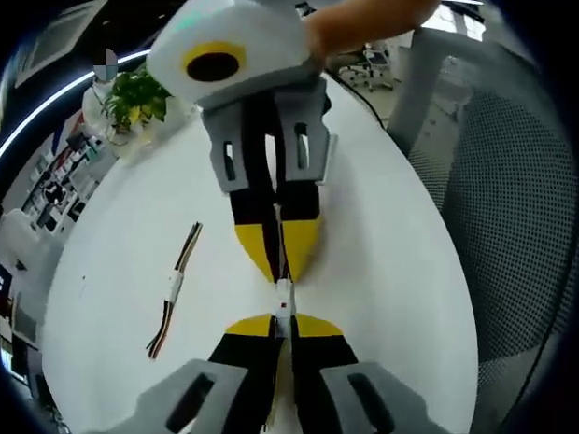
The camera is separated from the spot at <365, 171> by 0.195 meters.
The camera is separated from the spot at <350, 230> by 0.157 meters.
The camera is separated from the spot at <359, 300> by 0.120 meters.
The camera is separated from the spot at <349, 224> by 0.160 meters.
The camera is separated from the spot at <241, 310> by 0.137 meters.
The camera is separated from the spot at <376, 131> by 0.239 meters.
